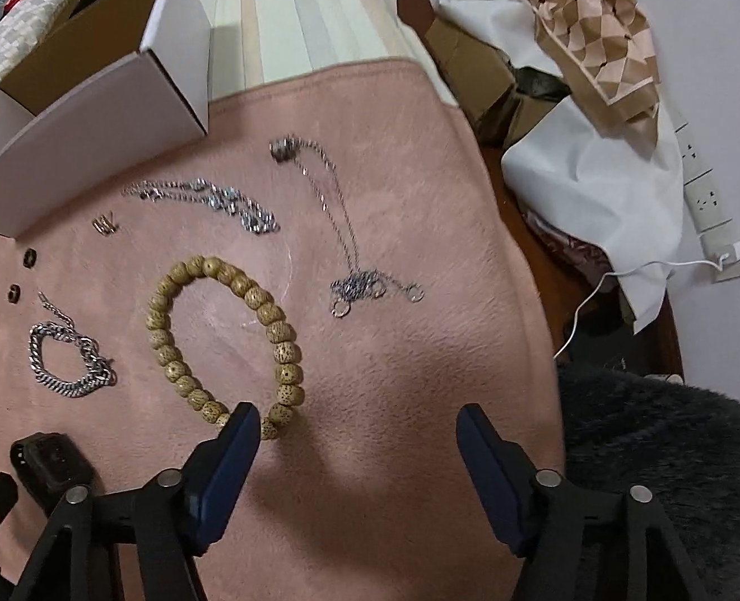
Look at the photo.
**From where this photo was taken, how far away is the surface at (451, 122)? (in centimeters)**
Approximately 16.5 centimeters

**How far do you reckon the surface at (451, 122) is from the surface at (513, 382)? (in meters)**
Approximately 0.135 meters

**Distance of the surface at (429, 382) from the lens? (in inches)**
Approximately 5.5 inches

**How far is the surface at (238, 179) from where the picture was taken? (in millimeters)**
Approximately 153 millimeters

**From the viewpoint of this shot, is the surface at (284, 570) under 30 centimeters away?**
Yes

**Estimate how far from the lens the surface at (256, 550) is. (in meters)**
Approximately 0.126 meters

